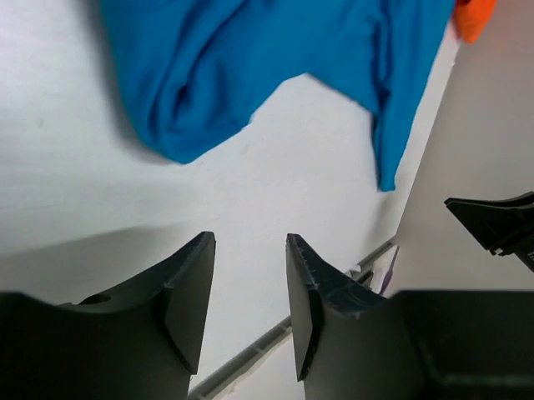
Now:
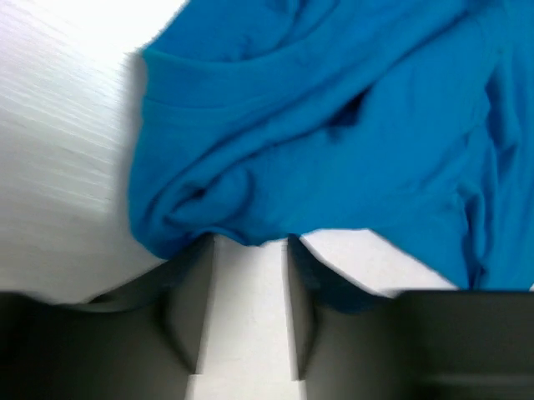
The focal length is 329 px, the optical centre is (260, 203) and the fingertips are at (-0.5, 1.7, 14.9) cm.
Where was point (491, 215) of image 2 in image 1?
[391, 40]
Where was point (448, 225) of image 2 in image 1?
[361, 54]
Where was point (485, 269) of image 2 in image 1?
[389, 92]
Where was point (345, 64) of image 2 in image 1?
out of view
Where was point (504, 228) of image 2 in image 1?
[401, 51]
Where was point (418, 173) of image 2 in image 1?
[337, 12]
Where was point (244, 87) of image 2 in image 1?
out of view
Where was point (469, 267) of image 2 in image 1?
[377, 91]
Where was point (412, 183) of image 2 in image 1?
[333, 23]
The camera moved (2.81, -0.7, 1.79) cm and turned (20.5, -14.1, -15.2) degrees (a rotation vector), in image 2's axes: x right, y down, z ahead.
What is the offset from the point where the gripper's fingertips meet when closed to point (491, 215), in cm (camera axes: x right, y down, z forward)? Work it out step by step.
Same point in image 1: (391, 40)
Lens distortion: too large to triangulate
Depth by eye ≈ 26.4 cm
Right of the camera ≈ 18.8 cm
Down from the camera ≈ 1.0 cm
From the fingertips = (right, down, depth) - fingertips = (18.8, 1.0, 26.4) - (-0.5, 1.7, 14.9) = (19.3, -0.7, 11.5) cm
Is that point where the fingertips would close? no
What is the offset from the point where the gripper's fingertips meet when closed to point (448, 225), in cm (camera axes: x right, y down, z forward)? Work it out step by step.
Same point in image 1: (361, 54)
Lens distortion: small
With the camera's turn undone = (361, 54) rotated by (-20.5, 14.1, 15.2) degrees = (469, 213)
Parallax in x = 469 - 448 = 21 px
Pixels from centre = 469 - 260 = 209 px
Depth = (focal length · move right - pixels from centre · move ahead) / parallax = (329 · 2.81 - 209 · 1.79) / 21 = (924.49 - 374.11) / 21 = 550.38 / 21 = 26.2 cm
Right of the camera = (x - centre x) · depth / focal length = (448 - 260) · 26.2 / 329 = 15.0 cm
Down from the camera = (y - centre y) · depth / focal length = (225 - 203) · 26.2 / 329 = 1.8 cm
From the fingertips = (right, down, depth) - fingertips = (15.0, 1.8, 26.2) - (-0.5, 1.7, 14.9) = (15.5, 0.1, 11.3) cm
Is that point where the fingertips would close? no
